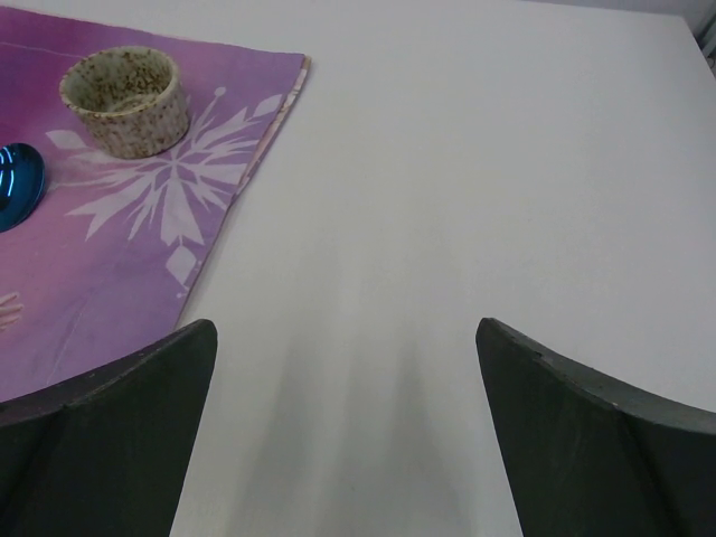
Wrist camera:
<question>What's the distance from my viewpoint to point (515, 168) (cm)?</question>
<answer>About 29.8 cm from the camera.</answer>
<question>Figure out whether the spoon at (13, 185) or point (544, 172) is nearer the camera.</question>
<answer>Closer: the spoon at (13, 185)</answer>
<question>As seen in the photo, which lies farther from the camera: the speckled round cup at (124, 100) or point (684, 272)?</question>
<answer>The speckled round cup at (124, 100), by depth.</answer>
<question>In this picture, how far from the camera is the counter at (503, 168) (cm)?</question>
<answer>The depth is 29.8 cm.</answer>
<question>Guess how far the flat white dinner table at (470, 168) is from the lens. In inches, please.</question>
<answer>Approximately 11.7 in.</answer>
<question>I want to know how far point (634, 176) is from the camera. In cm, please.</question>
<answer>It's about 30.0 cm away.</answer>
